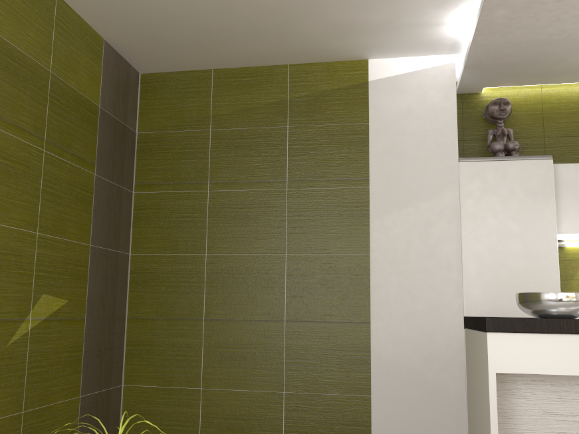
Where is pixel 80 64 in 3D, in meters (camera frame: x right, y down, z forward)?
(-1.17, -0.85, 3.26)

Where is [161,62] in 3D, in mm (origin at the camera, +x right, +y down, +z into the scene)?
(-845, -1020, 3882)

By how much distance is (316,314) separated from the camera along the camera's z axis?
11.8ft

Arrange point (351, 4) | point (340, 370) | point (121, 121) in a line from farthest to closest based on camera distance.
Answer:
point (121, 121)
point (340, 370)
point (351, 4)

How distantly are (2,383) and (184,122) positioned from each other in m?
2.02

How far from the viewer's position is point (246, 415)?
11.7 ft

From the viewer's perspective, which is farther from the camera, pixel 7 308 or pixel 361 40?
pixel 361 40

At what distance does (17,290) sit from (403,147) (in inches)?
91.7

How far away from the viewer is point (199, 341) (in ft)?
12.1

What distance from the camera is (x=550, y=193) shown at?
3.49 meters

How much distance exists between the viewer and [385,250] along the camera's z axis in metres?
3.59

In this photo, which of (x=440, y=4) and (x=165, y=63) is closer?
(x=440, y=4)

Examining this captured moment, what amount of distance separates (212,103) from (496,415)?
266cm

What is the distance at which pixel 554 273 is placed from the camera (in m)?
3.42

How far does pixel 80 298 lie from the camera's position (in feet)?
10.6

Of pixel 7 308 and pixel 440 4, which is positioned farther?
pixel 440 4

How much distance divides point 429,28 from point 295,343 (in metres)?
2.01

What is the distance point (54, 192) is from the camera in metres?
2.99

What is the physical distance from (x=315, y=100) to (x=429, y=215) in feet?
3.39

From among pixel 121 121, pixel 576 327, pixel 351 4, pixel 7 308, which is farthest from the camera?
pixel 121 121

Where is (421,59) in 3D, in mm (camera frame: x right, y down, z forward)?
(831, -996, 3749)

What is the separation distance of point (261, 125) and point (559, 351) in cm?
235

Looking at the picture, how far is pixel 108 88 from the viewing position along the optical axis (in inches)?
142
